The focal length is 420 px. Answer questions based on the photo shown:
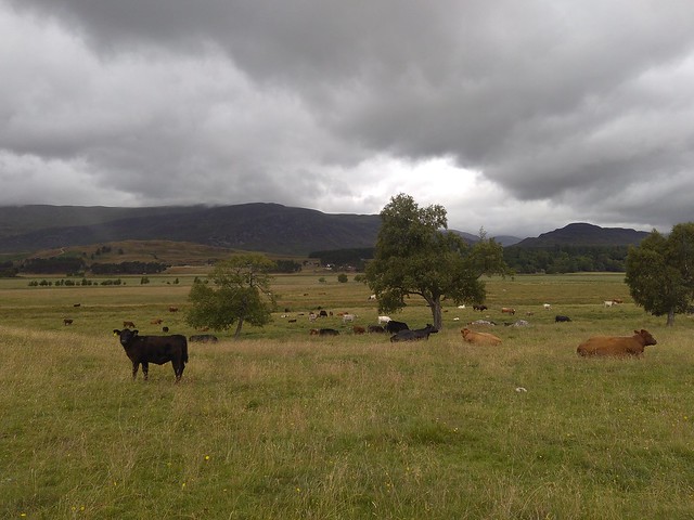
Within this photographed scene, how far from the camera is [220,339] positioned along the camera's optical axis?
34438 mm

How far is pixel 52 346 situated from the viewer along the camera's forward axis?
62.1ft

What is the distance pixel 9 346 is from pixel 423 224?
2719 cm

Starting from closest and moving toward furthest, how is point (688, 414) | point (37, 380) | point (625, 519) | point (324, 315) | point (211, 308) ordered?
point (625, 519) < point (688, 414) < point (37, 380) < point (211, 308) < point (324, 315)

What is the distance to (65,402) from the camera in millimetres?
10305

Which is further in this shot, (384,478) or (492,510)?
(384,478)

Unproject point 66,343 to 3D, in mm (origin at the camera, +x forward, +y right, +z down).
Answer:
(20391, -13581, 4072)

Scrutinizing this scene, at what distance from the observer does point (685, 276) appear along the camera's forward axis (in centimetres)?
3438

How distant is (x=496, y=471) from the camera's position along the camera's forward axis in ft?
21.8

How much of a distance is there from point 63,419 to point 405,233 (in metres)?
28.2

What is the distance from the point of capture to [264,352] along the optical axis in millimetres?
19922

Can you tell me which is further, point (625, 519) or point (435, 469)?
point (435, 469)

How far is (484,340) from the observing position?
22.3 metres

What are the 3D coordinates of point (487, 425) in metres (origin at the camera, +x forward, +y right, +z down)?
(8.84, 2.95, 3.47)

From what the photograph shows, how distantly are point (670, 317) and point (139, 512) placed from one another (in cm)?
4136

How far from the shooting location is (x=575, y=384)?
12469mm

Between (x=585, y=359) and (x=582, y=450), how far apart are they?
9.89 meters

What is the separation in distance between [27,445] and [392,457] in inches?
260

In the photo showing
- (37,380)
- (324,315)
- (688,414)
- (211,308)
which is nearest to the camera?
(688,414)

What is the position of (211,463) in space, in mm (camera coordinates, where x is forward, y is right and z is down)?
(6883, -2208, 3325)

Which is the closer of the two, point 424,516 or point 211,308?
point 424,516

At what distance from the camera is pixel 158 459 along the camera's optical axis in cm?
706

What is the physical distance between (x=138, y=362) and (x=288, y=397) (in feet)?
18.1
